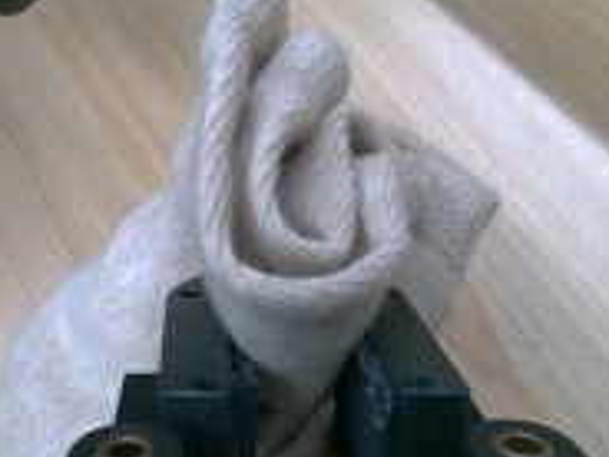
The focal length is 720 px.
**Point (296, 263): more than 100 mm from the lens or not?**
No.

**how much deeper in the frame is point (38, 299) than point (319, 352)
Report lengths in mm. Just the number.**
98

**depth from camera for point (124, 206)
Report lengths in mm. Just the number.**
183

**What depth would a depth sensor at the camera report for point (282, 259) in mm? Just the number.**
77

